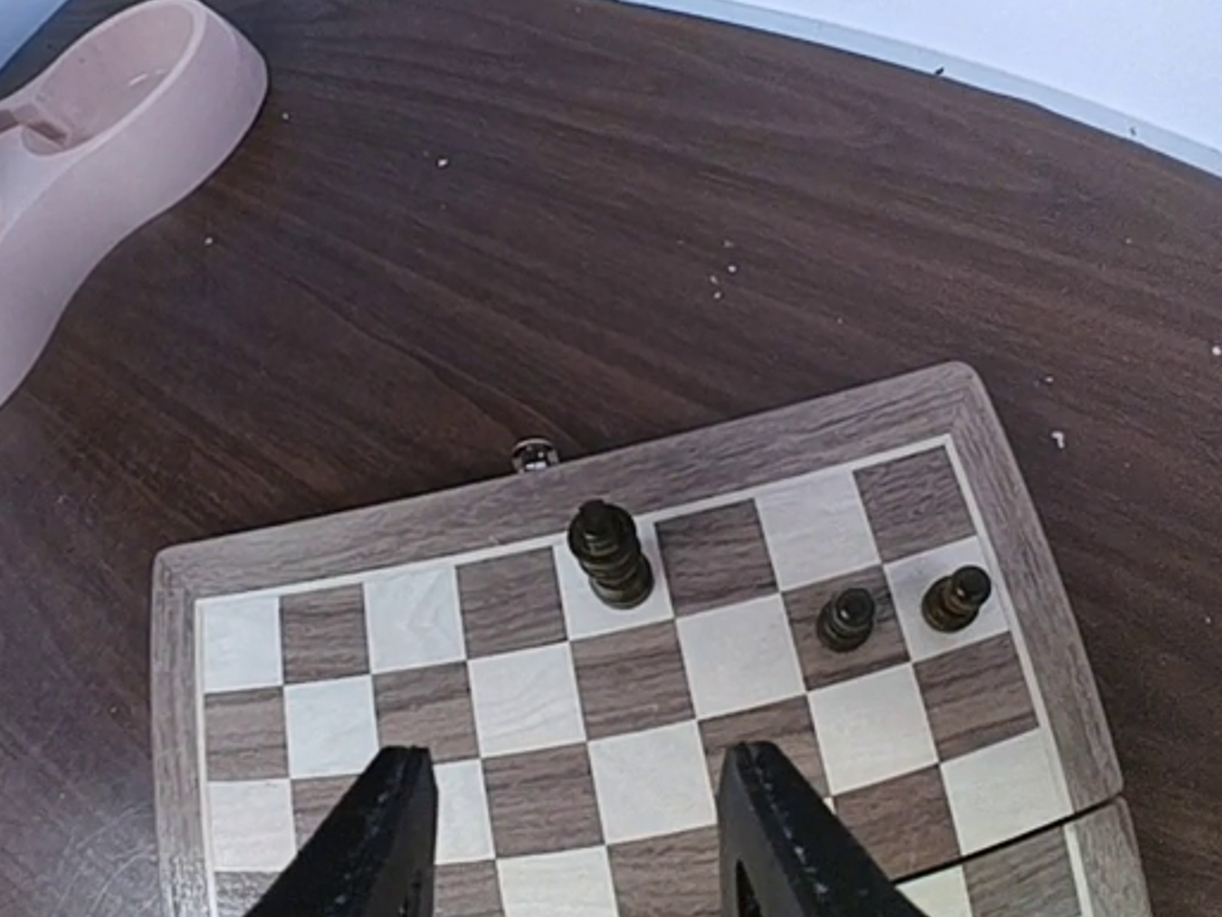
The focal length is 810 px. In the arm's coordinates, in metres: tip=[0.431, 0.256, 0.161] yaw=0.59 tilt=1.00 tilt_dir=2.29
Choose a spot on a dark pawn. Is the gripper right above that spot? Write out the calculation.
Dark pawn: pixel (603, 532)
Going straight down, the gripper lands at: (665, 799)
Gap right in the picture ≈ -0.006 m
Gap up in the picture ≈ 0.059 m
Picture right, in the arm's axes = (cos(yaw), sin(yaw)) = (cos(0.59), sin(0.59)) = (0.831, 0.556)
Picture up, in the arm's axes = (-sin(yaw), cos(yaw)) = (-0.556, 0.831)
Move = gap right × picture right + gap up × picture up = -0.006 × (0.831, 0.556) + 0.059 × (-0.556, 0.831) = (-0.038, 0.046) m
New position = tip + move = (0.431, 0.256) + (-0.038, 0.046) = (0.393, 0.302) m
Distance to move = √((-0.038)² + 0.046²) = 0.060 m
Lined up (within 0.02 m)? 0.060 ≥ 0.02, so no
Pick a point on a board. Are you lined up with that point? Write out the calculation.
Board: pixel (439, 622)
Going straight down, the gripper lands at: (665, 799)
Gap right in the picture ≈ -0.065 m
Gap up in the picture ≈ 0.053 m
Picture right, in the arm's axes = (cos(yaw), sin(yaw)) = (cos(0.59), sin(0.59)) = (0.831, 0.556)
Picture up, in the arm's axes = (-sin(yaw), cos(yaw)) = (-0.556, 0.831)
Move = gap right × picture right + gap up × picture up = -0.065 × (0.831, 0.556) + 0.053 × (-0.556, 0.831) = (-0.083, 0.008) m
New position = tip + move = (0.431, 0.256) + (-0.083, 0.008) = (0.348, 0.264) m
Distance to move = √((-0.083)² + 0.008²) = 0.083 m
Lined up (within 0.02 m)? 0.083 ≥ 0.02, so no
